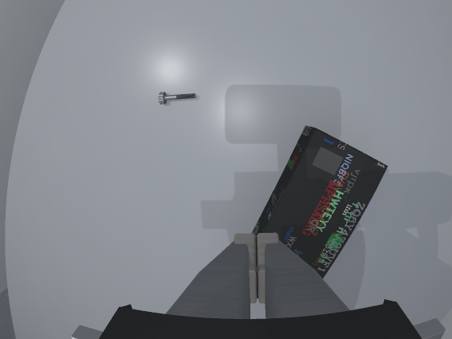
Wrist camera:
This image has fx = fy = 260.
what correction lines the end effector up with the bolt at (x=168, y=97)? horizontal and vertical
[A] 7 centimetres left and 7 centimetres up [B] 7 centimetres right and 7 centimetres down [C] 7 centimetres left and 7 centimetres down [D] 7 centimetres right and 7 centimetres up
[A] 7 centimetres left and 7 centimetres up
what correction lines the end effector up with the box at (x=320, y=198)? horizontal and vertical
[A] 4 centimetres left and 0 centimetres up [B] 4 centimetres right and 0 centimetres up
[B] 4 centimetres right and 0 centimetres up
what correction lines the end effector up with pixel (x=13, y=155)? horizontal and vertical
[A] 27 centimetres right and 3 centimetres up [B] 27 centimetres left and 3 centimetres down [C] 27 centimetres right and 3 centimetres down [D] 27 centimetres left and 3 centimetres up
[D] 27 centimetres left and 3 centimetres up
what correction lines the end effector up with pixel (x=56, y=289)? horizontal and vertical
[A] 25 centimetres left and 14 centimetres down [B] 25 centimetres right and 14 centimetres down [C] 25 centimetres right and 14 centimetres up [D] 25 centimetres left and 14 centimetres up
[A] 25 centimetres left and 14 centimetres down
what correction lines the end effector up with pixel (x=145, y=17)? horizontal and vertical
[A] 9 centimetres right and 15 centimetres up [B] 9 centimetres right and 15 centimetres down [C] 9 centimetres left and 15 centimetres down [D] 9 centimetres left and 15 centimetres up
[D] 9 centimetres left and 15 centimetres up
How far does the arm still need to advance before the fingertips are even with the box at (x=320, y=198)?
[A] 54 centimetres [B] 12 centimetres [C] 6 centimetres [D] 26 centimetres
[C] 6 centimetres
